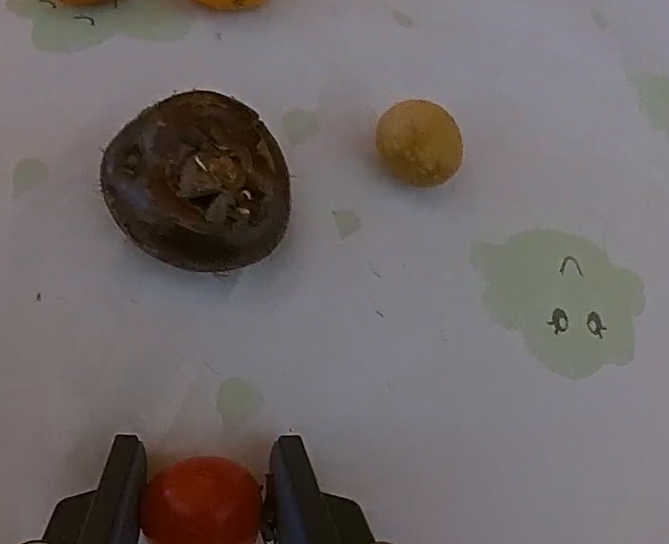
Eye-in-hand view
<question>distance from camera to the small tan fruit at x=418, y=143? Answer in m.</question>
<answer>0.141 m</answer>
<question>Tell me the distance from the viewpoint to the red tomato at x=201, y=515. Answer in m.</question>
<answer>0.095 m</answer>
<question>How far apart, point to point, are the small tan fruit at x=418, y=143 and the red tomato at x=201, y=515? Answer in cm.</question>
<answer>10.3 cm</answer>
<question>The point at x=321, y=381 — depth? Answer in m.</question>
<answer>0.129 m</answer>
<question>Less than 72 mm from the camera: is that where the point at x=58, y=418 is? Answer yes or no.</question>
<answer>No</answer>
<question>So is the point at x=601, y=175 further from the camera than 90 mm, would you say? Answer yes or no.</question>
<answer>Yes</answer>
